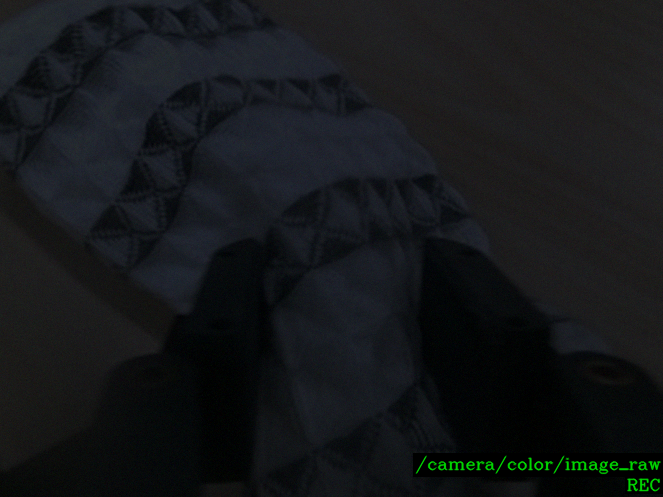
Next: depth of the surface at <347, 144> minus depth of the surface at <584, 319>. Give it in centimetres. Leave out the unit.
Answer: -3.3
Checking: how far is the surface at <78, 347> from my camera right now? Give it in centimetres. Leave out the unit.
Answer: 12.3
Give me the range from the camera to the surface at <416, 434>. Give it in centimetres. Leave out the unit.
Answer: 8.0
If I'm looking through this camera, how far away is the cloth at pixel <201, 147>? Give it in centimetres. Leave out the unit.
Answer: 9.6
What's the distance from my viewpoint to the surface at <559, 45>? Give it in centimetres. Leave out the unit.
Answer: 17.3
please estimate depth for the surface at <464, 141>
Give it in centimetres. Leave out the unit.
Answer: 15.4
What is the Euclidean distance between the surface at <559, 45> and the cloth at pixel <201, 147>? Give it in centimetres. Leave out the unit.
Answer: 12.7
